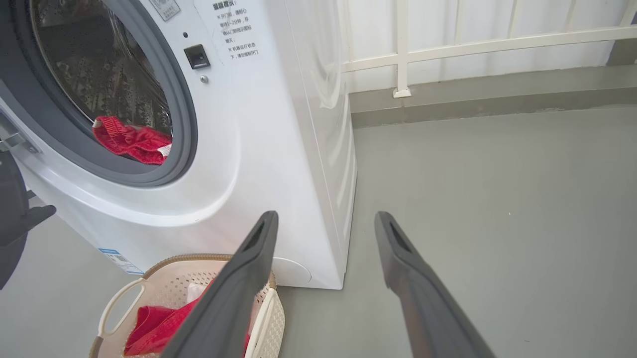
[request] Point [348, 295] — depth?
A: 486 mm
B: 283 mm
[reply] A
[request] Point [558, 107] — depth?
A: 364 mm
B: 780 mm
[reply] B
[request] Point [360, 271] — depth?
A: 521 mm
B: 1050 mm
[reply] A
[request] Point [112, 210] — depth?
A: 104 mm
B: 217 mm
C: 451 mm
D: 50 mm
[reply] C
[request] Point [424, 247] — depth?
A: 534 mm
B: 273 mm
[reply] A
